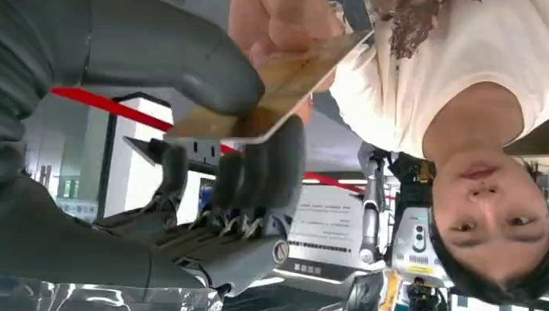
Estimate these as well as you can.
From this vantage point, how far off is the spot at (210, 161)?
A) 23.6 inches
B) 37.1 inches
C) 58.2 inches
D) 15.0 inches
C)
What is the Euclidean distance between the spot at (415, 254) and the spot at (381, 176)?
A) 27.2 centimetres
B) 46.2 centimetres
B)
